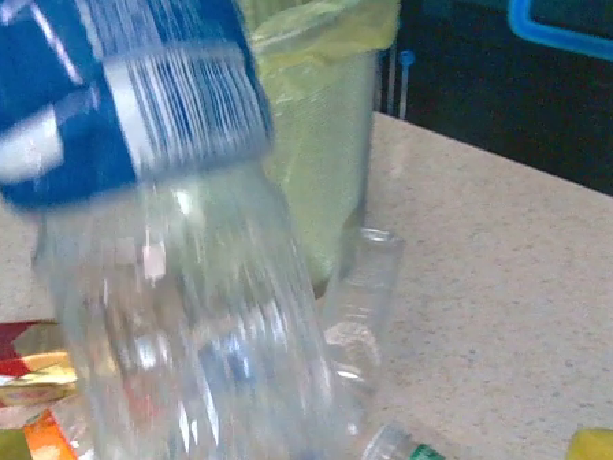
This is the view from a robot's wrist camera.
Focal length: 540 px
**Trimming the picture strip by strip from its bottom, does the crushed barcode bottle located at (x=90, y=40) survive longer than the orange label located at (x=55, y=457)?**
yes

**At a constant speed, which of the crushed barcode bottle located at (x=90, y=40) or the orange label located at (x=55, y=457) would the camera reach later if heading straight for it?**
the orange label

